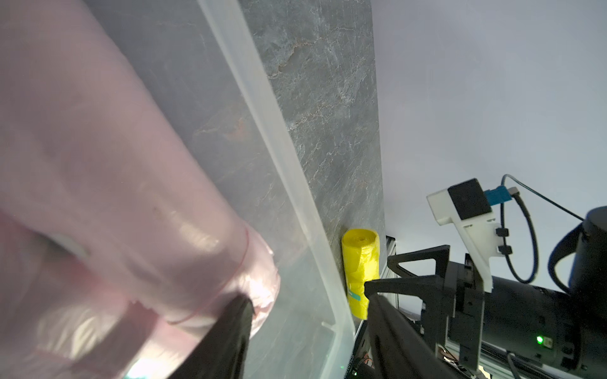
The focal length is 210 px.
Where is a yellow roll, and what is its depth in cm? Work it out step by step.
Position in the image: (359, 240)
Opposite edges: (359, 228), (365, 319)
Size in the image = sqrt((365 - 359)^2 + (319 - 228)^2) = 91 px
Physical size ≈ 13.1 cm
Depth = focal length * physical size / size in the image = 210 * 13.1 / 91 = 30.2 cm
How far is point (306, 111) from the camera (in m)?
0.219
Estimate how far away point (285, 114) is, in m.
0.195
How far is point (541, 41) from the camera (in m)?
0.281
